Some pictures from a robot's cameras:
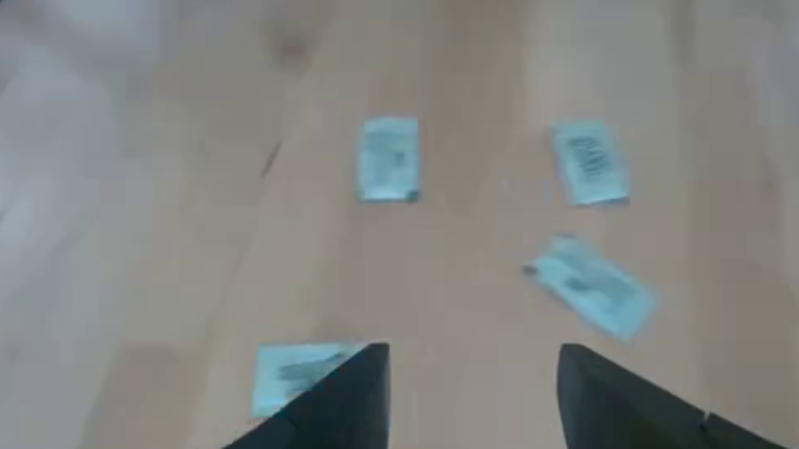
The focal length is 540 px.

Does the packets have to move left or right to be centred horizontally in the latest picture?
left
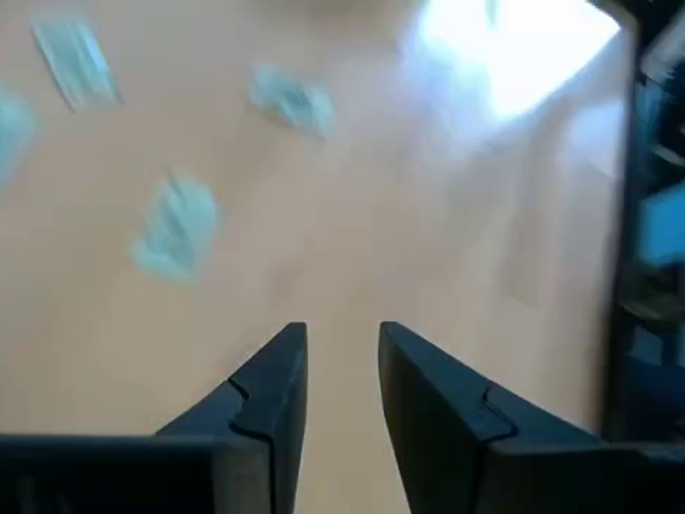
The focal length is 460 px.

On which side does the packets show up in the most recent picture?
left
